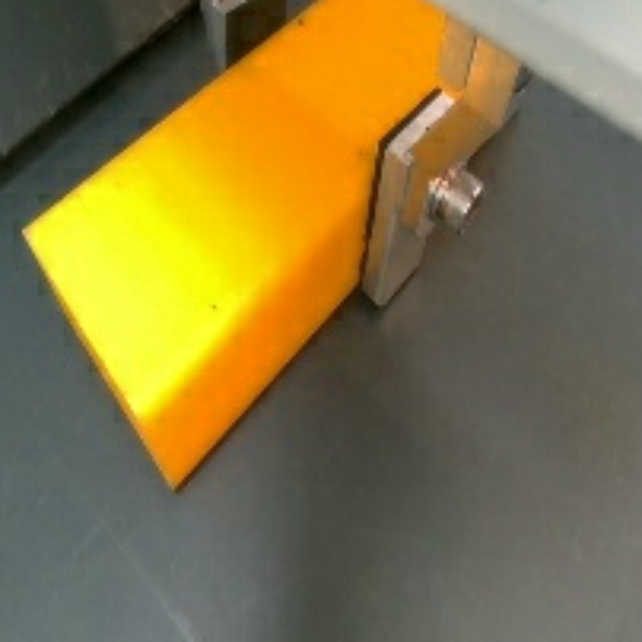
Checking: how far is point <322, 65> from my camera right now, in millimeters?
It's about 142mm away.
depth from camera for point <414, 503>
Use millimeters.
It's roughly 119mm from the lens.
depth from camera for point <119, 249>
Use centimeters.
Looks like 11.2cm.
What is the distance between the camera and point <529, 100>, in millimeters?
The camera is 178mm from point <529, 100>.
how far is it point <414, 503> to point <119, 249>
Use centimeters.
Close to 8.2cm.
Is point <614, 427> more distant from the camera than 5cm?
Yep
